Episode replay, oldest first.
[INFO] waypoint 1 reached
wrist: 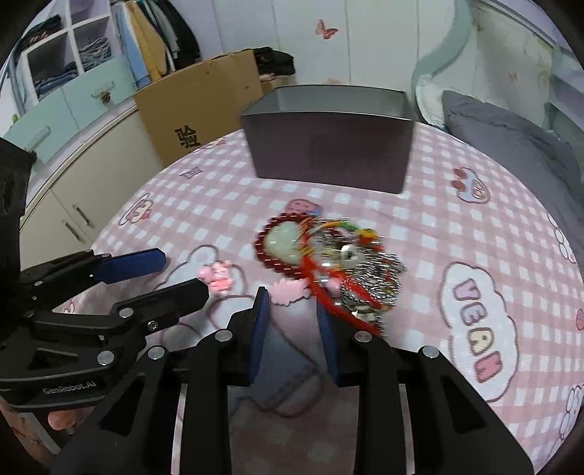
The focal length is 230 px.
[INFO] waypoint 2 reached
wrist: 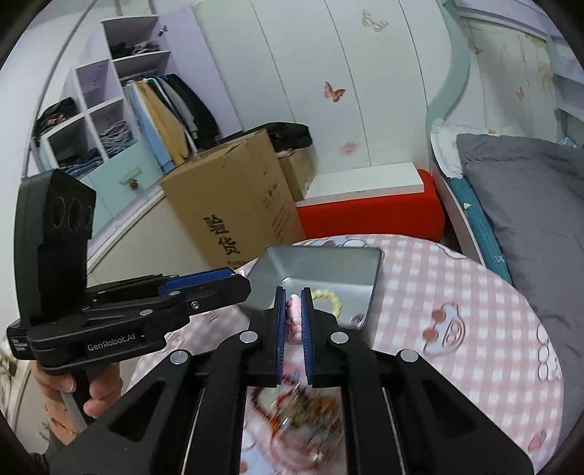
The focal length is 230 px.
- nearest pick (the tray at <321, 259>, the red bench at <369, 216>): tray
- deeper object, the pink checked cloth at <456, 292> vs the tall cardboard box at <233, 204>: tall cardboard box
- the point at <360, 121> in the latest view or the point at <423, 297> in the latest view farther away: point at <360, 121> in the latest view
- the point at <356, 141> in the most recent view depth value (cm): 120.4
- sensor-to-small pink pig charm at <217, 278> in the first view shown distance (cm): 14.6
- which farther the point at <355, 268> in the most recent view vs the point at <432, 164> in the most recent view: point at <432, 164> in the most recent view
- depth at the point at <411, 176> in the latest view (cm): 103.4
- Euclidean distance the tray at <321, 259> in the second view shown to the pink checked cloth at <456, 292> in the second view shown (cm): 17.1
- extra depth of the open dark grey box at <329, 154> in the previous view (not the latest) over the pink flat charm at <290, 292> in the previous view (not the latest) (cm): 3.6
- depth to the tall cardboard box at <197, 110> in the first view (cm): 66.1
